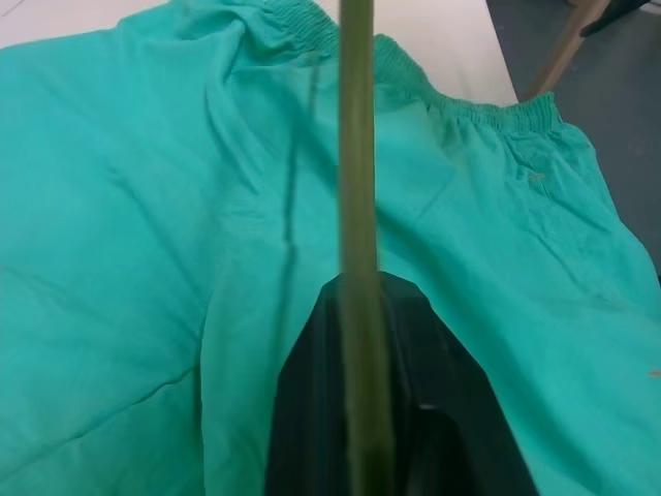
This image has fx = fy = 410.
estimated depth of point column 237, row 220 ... 192 mm
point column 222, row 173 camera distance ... 207 mm
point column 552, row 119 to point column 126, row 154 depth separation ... 81 mm
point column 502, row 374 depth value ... 170 mm
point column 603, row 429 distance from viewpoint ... 160 mm
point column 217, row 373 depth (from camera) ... 150 mm
